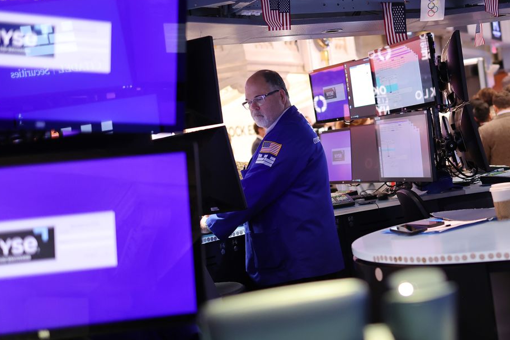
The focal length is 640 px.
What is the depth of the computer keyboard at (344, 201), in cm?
407.8
